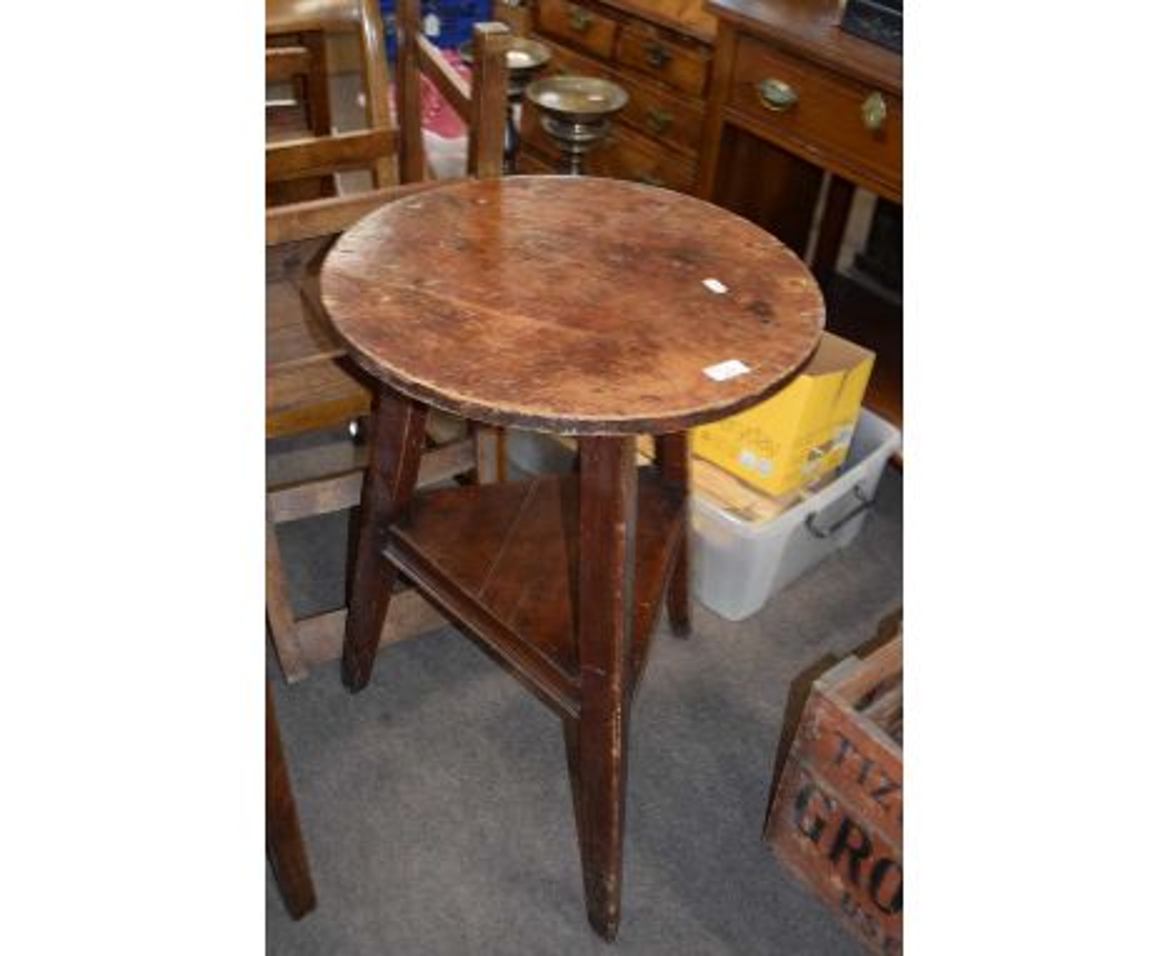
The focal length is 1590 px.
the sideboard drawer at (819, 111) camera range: 2.3 m.
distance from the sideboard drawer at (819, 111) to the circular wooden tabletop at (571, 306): 0.8 m.
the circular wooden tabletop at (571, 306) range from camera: 1.7 m.
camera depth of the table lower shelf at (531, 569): 1.9 m.
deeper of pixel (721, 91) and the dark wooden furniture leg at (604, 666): Pixel (721, 91).
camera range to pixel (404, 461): 1.9 m.
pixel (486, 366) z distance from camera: 1.6 m.
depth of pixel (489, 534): 1.9 m.
